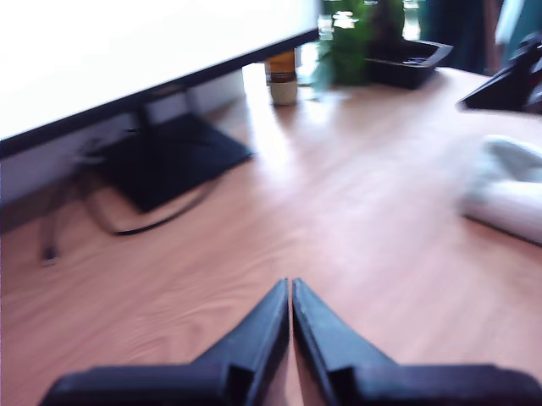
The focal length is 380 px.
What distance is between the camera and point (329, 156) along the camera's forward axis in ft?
1.74

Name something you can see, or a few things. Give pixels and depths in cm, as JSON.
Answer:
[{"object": "pale tea towel", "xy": [508, 191], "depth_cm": 39.8}]

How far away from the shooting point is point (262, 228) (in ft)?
1.39

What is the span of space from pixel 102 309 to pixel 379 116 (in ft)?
1.56

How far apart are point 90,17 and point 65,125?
0.11m

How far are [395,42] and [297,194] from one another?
1.296 feet

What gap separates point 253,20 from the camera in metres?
0.49

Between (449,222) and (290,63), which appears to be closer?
(449,222)

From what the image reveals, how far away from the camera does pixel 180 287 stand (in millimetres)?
368

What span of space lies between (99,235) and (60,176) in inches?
5.94

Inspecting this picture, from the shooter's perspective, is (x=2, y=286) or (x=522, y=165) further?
(x=522, y=165)

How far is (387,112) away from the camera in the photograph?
614mm

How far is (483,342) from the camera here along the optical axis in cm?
30.4

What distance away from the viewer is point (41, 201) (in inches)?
19.05

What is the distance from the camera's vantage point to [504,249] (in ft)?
1.25

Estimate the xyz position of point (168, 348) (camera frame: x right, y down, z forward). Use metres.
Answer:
(-0.090, 0.117, 0.318)

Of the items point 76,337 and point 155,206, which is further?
point 155,206

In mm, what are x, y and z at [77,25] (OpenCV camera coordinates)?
(-187, -171, 361)
